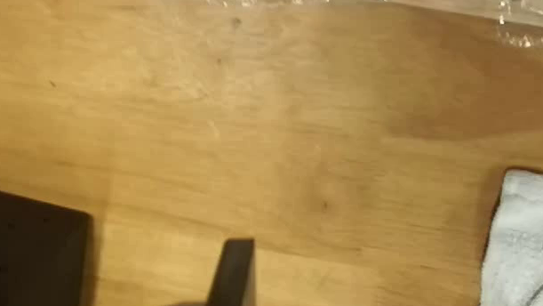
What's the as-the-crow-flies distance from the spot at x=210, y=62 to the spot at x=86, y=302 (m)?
0.166 m.
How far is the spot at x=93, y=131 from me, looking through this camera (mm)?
348 mm.
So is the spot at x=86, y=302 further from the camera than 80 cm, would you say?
Nope.
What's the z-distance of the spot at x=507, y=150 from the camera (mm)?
323 mm.
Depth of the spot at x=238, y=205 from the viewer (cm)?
35.3 cm.
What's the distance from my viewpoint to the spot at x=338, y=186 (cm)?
34.1 cm.
